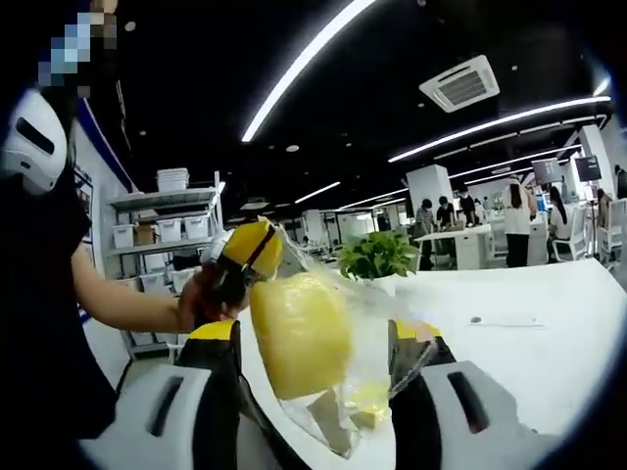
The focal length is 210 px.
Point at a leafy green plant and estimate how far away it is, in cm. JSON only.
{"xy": [379, 255], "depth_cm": 78.1}
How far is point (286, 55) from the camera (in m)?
1.435
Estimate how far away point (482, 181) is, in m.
4.762
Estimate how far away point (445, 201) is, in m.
3.487
